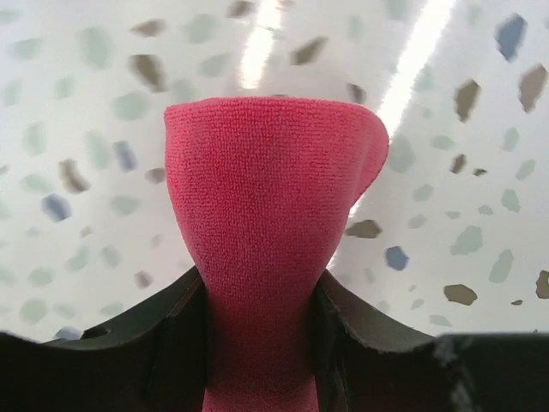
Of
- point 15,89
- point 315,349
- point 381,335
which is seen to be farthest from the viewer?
point 15,89

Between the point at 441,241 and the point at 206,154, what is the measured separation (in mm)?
151

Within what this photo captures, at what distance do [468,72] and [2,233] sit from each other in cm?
27.1

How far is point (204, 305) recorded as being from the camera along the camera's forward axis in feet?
0.38

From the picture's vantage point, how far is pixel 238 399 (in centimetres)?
10.6

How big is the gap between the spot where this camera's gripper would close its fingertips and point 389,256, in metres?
0.08

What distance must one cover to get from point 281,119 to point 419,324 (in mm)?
173

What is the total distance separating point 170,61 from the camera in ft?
0.54

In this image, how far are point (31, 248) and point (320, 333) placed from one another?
0.620 feet

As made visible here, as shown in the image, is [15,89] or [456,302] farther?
[456,302]

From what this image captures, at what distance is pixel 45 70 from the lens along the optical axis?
168mm

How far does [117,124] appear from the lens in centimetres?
17.4

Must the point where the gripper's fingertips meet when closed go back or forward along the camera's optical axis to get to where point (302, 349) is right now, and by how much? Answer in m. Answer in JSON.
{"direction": "back", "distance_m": 0.043}

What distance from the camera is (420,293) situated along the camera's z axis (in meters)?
0.20

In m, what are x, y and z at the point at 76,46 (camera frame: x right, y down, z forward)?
(-0.101, -0.080, 0.164)

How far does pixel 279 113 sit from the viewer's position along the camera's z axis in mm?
83

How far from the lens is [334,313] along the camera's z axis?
0.283ft

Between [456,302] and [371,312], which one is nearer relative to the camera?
[371,312]

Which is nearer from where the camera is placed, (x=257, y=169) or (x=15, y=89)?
(x=257, y=169)

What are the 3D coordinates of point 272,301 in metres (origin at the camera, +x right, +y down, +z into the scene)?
(-0.002, 0.027, 0.096)

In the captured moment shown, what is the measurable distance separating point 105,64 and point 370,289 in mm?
187

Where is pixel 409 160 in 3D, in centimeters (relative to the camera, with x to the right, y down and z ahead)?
(6.7, -2.5, 17.3)

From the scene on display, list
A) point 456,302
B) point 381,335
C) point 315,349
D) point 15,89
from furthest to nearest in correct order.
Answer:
1. point 456,302
2. point 15,89
3. point 315,349
4. point 381,335

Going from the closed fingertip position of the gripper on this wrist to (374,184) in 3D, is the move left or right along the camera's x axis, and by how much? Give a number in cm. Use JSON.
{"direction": "right", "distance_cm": 5.8}

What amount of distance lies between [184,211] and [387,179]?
12.0 centimetres

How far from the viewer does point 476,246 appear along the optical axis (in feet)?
0.61

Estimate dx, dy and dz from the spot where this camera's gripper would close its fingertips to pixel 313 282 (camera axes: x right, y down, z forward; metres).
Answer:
(0.018, -0.002, -0.047)
